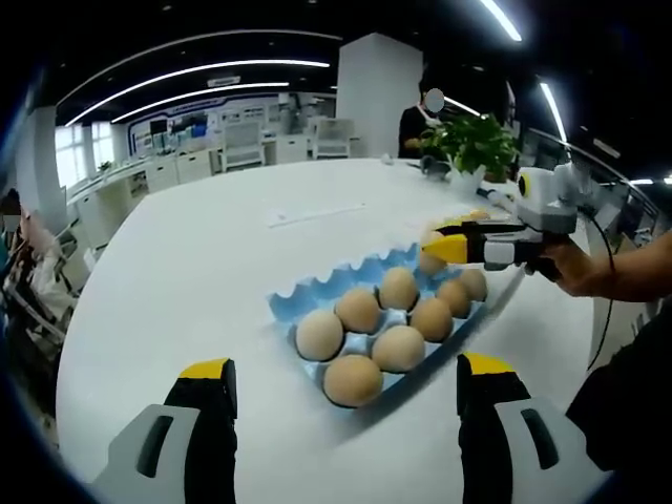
Q1. which one is more distant the point at (x=365, y=101) or the point at (x=372, y=259)
A1. The point at (x=365, y=101)

Q2. which one is more distant the point at (x=306, y=286) or the point at (x=425, y=421)
A2. The point at (x=306, y=286)

Q3. which one is more distant the point at (x=313, y=316) or the point at (x=488, y=264)
A3. The point at (x=488, y=264)

Q4. camera to the point at (x=436, y=278) distance pls
A4. About 27.2 cm

Q5. Find the real distance, not the image one, between the point at (x=436, y=278) and the point at (x=372, y=259).
A5. About 8.8 cm

Q6. Now find how far the point at (x=425, y=421) is from the point at (x=365, y=101).
A6. About 368.2 cm

Q7. How much is the distance from the point at (x=488, y=264) to the point at (x=306, y=286)?
A7. About 21.4 cm

